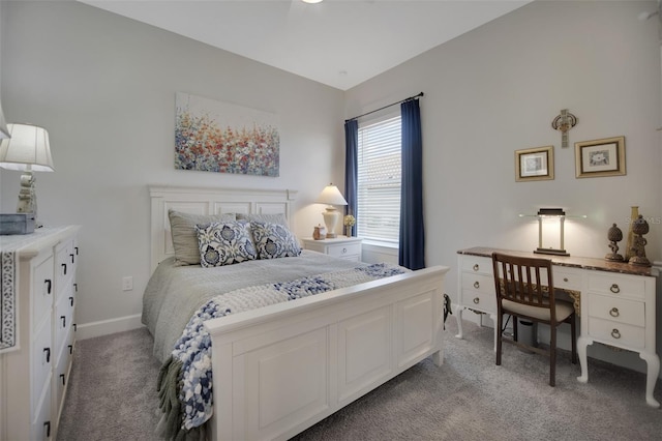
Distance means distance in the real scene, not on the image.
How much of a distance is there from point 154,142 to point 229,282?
72.3 inches

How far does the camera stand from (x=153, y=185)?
273cm

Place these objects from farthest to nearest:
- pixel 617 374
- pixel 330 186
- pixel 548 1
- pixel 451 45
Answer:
1. pixel 330 186
2. pixel 451 45
3. pixel 548 1
4. pixel 617 374

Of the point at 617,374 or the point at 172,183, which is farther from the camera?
the point at 172,183

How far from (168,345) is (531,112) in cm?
318

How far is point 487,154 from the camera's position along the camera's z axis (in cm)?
278

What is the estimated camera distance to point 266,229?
8.66ft

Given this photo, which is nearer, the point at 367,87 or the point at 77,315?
the point at 77,315

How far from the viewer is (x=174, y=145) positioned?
2.89 meters

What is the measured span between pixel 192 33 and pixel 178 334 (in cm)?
282

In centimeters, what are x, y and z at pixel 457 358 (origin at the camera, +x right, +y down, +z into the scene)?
(94, 103, 219)

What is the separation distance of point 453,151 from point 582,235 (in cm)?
132

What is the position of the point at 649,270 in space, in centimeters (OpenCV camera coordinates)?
(185, 29, 171)

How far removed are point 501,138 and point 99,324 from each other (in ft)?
12.9

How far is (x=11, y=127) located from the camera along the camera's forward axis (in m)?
1.65

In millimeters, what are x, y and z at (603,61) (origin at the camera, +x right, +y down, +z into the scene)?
(1979, -1153, 2131)

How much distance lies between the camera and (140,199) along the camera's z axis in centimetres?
272

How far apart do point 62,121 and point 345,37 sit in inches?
102

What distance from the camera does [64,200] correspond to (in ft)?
7.81

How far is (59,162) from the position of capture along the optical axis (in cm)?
236

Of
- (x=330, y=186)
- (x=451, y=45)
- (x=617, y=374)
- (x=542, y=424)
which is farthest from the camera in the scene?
(x=330, y=186)

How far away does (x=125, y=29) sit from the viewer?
2619 millimetres
